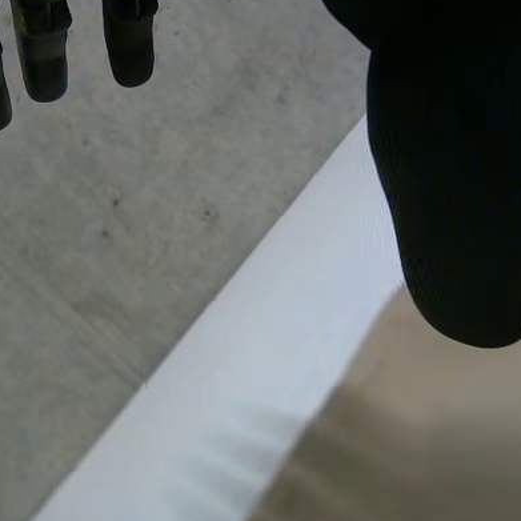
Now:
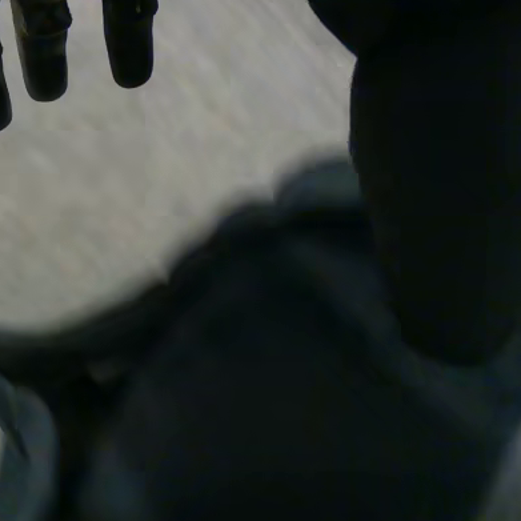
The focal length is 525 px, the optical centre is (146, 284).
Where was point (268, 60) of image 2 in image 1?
[31, 331]
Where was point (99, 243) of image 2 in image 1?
out of view
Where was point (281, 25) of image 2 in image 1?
[43, 300]
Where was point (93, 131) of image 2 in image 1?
out of view
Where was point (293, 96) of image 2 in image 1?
[58, 360]
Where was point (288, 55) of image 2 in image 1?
[51, 325]
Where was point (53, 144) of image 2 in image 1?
out of view
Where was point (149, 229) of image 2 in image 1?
out of view
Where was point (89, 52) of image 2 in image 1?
out of view
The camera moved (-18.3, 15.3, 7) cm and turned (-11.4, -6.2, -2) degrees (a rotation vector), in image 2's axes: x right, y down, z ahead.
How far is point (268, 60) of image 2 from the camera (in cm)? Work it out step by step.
Match in image 1: (31, 331)
Lens distortion: small
With the camera's turn undone = (31, 331) rotated by (11.4, 6.2, 2) degrees = (90, 223)
Parallax in x = 90 − 268 = -178 px
Pixels from centre = 90 − 146 = -56 px
Depth = (focal length × move right − pixels from centre × move ahead) ÷ parallax = (525 × (-18.3) − (-56) × 7) ÷ (-178) = (-9607.5 − (-392)) ÷ (-178) = -9215.5 ÷ (-178) = 51.8 cm
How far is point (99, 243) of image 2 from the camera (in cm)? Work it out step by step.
Match in image 1: out of view, so can't triangulate
Depth ≈ 49.6 cm
